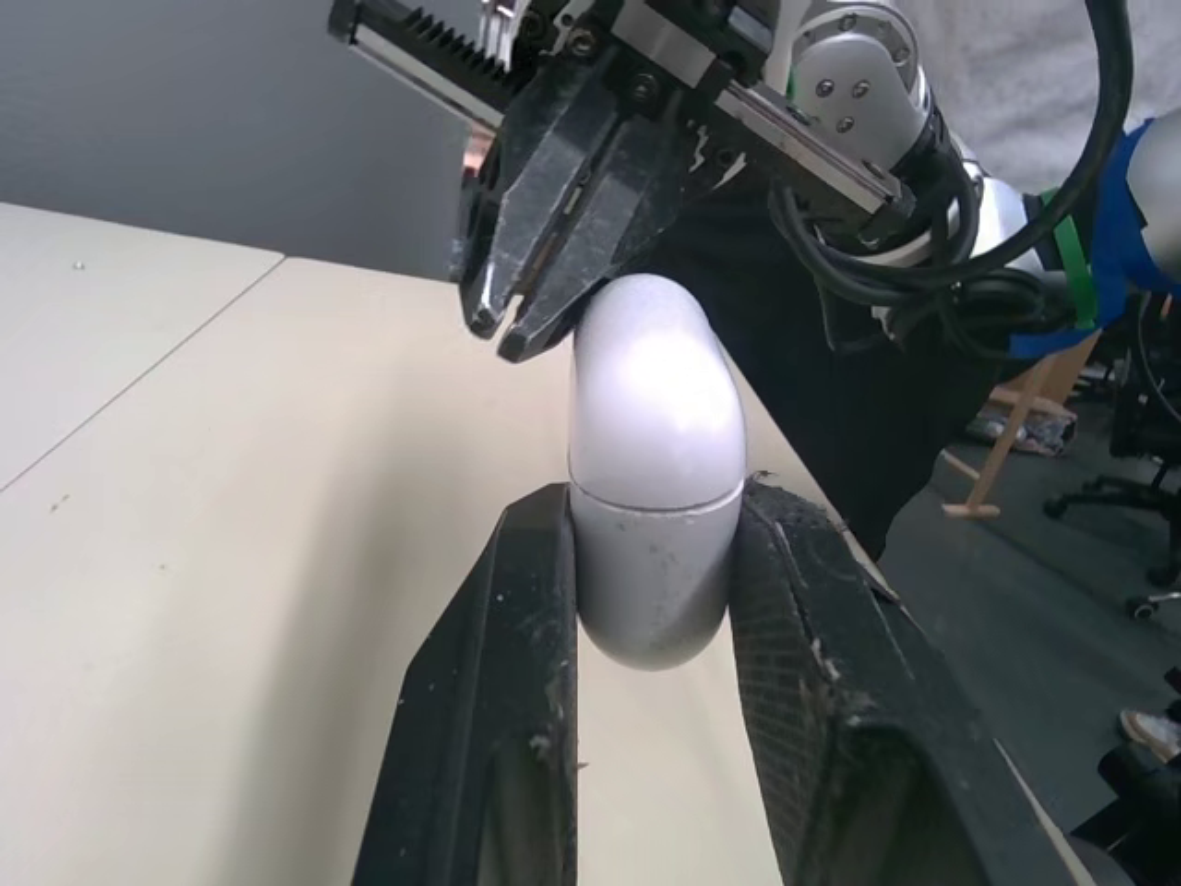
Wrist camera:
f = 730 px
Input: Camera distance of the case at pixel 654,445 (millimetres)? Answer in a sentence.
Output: The camera sees the case at pixel 654,445 at a depth of 77 millimetres.
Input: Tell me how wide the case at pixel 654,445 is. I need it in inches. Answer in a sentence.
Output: Side to side, the width of the case at pixel 654,445 is about 0.8 inches.
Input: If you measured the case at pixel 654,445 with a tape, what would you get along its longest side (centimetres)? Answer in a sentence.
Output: The object referred to as the case at pixel 654,445 is roughly 4.9 centimetres long.
